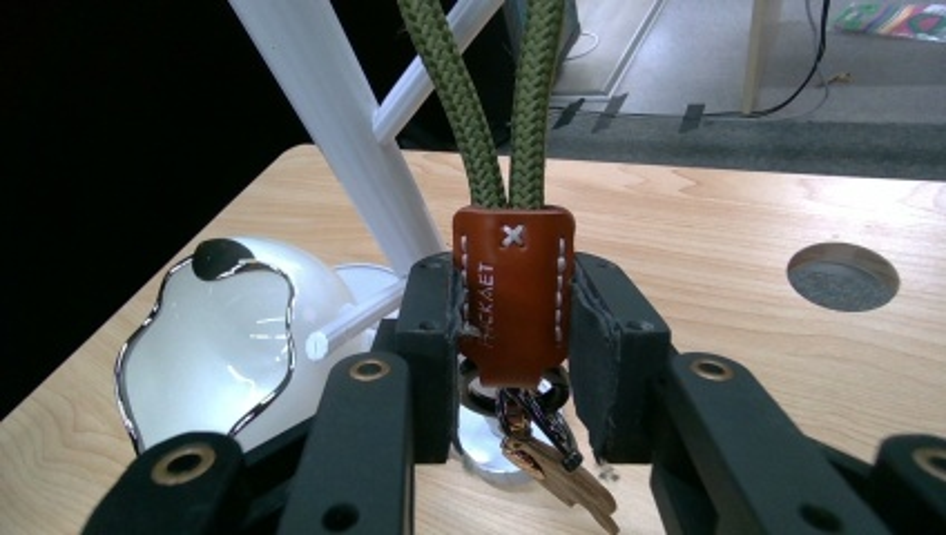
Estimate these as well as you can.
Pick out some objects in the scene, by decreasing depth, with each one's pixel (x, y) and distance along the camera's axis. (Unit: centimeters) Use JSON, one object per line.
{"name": "white ceramic bowl", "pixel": [242, 337], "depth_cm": 30.1}
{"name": "white metal stand", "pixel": [306, 47], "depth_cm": 11.3}

